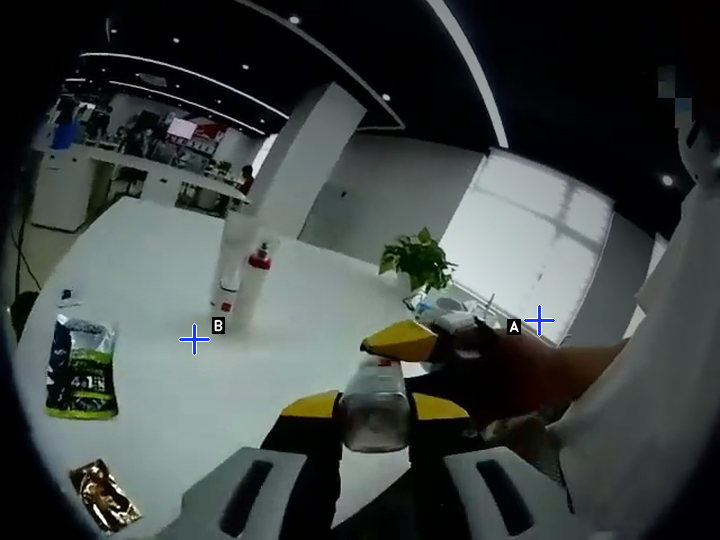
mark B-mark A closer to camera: mark B
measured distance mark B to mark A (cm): 251.7
